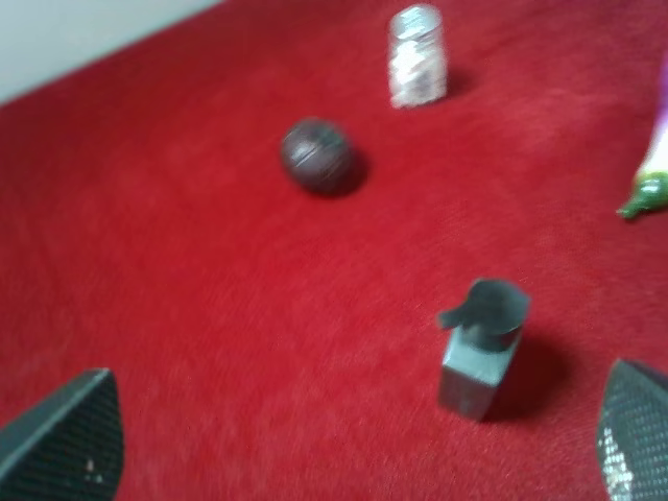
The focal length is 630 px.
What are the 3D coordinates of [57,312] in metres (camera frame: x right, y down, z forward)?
(-0.222, 0.046, 0.504)

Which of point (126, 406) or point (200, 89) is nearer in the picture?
point (126, 406)

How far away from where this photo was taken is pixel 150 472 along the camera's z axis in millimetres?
104

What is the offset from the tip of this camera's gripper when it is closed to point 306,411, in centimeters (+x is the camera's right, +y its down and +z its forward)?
(-2.7, 8.2, 32.8)

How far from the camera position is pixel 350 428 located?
44.4 cm

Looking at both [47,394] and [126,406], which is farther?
[47,394]

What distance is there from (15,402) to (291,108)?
1.078 feet

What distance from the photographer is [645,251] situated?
0.48 metres

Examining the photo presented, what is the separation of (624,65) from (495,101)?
119mm

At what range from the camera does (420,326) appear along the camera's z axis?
47.3cm

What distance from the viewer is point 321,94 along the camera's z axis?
0.58m

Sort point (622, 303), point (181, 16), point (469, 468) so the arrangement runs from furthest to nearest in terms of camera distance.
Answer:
point (181, 16)
point (622, 303)
point (469, 468)

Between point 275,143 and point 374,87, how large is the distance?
10.5 cm

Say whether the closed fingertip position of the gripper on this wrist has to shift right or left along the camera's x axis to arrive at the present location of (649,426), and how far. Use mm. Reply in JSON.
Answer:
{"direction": "right", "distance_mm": 43}

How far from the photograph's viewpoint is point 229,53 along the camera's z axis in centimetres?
61.1

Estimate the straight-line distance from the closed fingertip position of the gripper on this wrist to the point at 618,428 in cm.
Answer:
4.8

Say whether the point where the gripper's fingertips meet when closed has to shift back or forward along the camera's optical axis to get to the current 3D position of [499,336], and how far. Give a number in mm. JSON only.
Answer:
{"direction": "forward", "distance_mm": 206}

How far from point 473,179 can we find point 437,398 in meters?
0.19

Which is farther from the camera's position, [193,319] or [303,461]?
[193,319]

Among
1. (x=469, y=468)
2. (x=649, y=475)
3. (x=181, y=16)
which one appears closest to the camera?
(x=649, y=475)

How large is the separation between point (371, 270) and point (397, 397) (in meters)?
0.10

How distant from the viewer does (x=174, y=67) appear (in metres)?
0.61

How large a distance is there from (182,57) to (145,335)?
28.1 centimetres

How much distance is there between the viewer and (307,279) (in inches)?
19.61

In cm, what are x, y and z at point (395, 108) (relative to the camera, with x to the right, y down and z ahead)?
(4.9, -13.0, 56.5)

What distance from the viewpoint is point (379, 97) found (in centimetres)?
57.1

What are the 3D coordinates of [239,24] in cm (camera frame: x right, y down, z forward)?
(-9.8, -22.6, 62.7)
